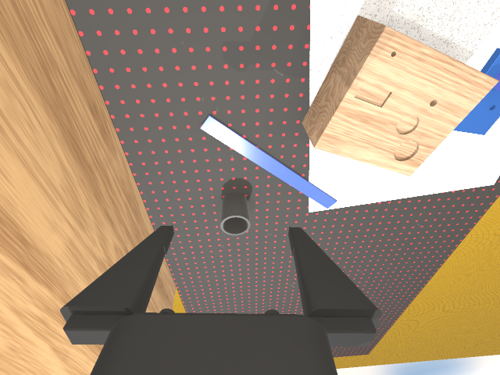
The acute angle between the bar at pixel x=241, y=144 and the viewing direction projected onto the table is 46°.
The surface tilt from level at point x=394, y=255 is 0°.
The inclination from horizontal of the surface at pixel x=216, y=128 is 0°.
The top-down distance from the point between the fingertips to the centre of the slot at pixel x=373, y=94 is 6 inches.
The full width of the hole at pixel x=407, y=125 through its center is 1 inch.
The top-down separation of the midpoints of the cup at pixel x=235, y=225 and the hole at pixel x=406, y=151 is 10 inches.
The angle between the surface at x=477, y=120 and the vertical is 90°.
